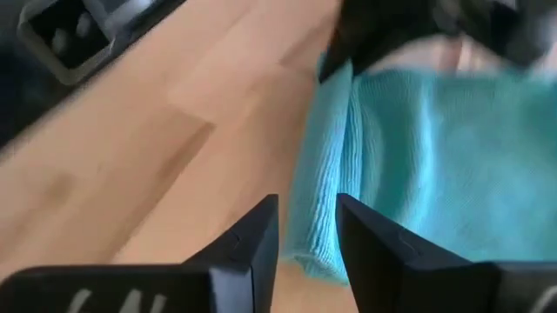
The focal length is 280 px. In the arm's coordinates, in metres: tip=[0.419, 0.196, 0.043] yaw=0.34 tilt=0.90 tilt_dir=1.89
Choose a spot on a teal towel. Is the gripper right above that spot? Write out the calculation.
Teal towel: pixel (430, 143)
Going straight down, the gripper lands at: (302, 225)
Error right in the image ≈ 0.082 m
Error up in the image ≈ 0.057 m
Image right, in the arm's axes = (cos(yaw), sin(yaw)) = (cos(0.34), sin(0.34)) = (0.943, 0.333)
Image up, in the arm's axes = (-sin(yaw), cos(yaw)) = (-0.333, 0.943)
Move = error right · image right + error up · image up = 0.082 · (0.943, 0.333) + 0.057 · (-0.333, 0.943) = (0.058, 0.081) m
Target = tip + move = (0.419, 0.196) + (0.058, 0.081) = (0.477, 0.277) m
Length of the move = √(0.058² + 0.081²) = 0.100 m
Lined up (within 0.02 m)? 0.100 ≥ 0.02, so no
